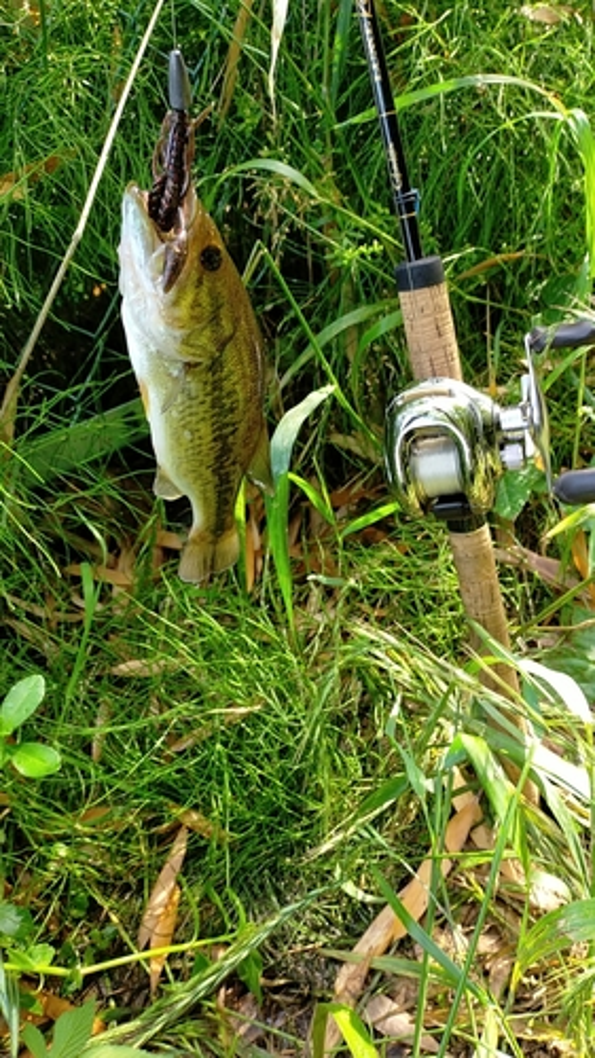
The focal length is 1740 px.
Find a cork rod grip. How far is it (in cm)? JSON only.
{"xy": [483, 593], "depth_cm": 94.4}
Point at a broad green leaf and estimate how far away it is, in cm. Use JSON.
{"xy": [284, 487], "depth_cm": 98.3}
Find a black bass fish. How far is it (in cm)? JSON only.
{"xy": [191, 348], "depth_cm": 79.2}
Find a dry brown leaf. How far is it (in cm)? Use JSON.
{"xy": [161, 891], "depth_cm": 106.1}
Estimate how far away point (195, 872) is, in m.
1.072
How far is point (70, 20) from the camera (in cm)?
108.3
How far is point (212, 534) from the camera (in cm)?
87.2
